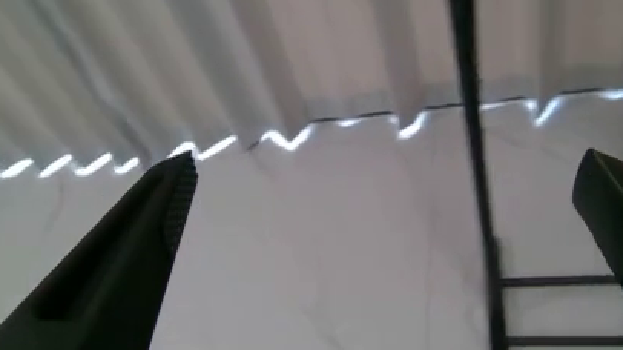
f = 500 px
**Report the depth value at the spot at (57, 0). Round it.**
Around 1.5 m.

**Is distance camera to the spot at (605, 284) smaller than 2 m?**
Yes.

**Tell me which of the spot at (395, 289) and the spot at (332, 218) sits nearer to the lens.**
The spot at (395, 289).

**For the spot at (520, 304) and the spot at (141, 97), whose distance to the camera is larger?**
The spot at (141, 97).

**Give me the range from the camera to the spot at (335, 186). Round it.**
Around 1.5 m.

